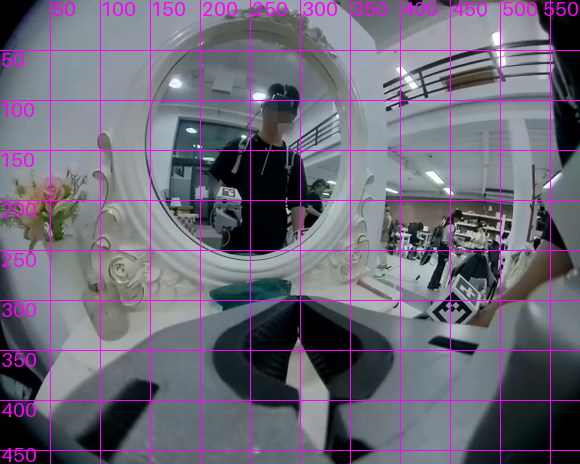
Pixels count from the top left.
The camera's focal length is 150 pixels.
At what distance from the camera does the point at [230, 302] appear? Approximately 21.0 centimetres.
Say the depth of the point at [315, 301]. Approximately 10.0 centimetres.
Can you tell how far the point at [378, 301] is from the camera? Approximately 32.7 centimetres.
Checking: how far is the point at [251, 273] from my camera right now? Approximately 27.0 centimetres.
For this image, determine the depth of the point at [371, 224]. Approximately 47.3 centimetres.
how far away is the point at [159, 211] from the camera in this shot Approximately 20.4 centimetres.
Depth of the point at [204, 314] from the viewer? Approximately 24.6 centimetres.
